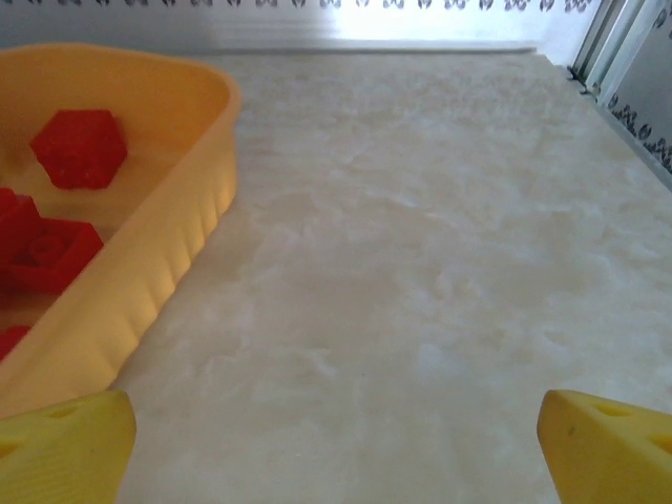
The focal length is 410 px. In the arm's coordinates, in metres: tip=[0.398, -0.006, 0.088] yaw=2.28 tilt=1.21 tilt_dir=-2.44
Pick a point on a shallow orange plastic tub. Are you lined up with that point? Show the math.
Shallow orange plastic tub: pixel (175, 107)
Going straight down, the gripper lands at: (335, 498)
Offset right in the picture ≈ -0.096 m
Offset up in the picture ≈ 0.197 m
Picture right, in the arm's axes = (cos(yaw), sin(yaw)) = (cos(2.28), sin(2.28)) = (-0.651, 0.759)
Picture up, in the arm's axes = (-sin(yaw), cos(yaw)) = (-0.759, -0.651)
Move = offset right × picture right + offset up × picture up = -0.096 × (-0.651, 0.759) + 0.197 × (-0.759, -0.651) = (-0.087, -0.201) m
Goal = tip + move = (0.398, -0.006) + (-0.087, -0.201) = (0.311, -0.207) m
Length of the move = √((-0.087)² + (-0.201)²) = 0.219 m
Lined up (within 0.02 m)? 0.219 ≥ 0.02, so no
